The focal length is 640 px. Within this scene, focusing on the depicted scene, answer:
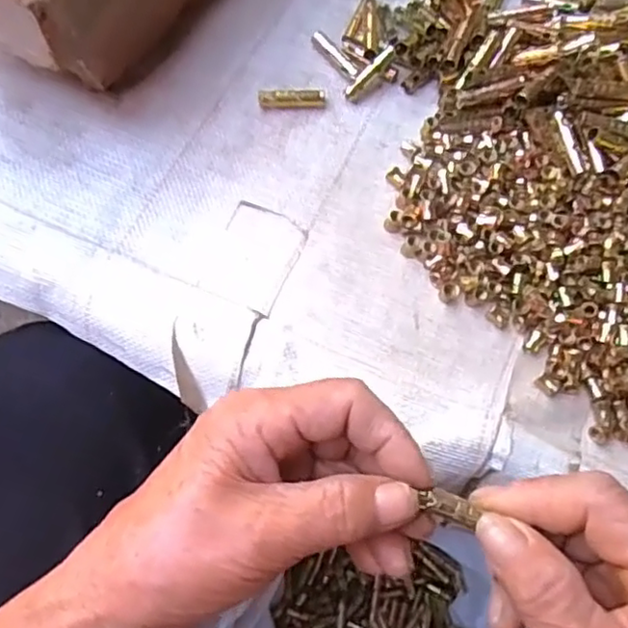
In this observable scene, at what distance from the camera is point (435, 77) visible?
1.303 feet

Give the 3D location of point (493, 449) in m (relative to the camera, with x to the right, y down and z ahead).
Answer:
(0.087, 0.065, 0.308)

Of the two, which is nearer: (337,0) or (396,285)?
(396,285)

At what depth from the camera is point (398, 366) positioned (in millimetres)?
331

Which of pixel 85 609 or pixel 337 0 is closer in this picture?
pixel 85 609

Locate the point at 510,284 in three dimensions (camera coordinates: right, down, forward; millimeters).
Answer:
(105, -16, 341)

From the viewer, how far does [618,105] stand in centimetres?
37.6

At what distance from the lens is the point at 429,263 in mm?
348

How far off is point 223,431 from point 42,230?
18.8 cm

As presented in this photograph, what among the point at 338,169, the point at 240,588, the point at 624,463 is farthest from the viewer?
the point at 338,169

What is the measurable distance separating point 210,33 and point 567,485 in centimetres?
33.7

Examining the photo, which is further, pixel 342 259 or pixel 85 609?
pixel 342 259

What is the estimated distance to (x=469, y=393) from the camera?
0.327 meters

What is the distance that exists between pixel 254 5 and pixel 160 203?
0.161 m

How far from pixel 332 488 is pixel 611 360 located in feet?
0.615

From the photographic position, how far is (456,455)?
0.309 m

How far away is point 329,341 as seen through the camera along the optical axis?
33.2cm

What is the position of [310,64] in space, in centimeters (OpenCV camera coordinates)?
(-0.2, -15.7, 40.2)

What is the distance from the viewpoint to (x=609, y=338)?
0.333 metres

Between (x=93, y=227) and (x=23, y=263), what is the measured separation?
4.1 centimetres

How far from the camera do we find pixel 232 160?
1.214ft

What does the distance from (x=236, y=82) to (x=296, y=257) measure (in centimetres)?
12.4

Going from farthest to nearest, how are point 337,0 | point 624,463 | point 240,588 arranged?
point 337,0
point 624,463
point 240,588
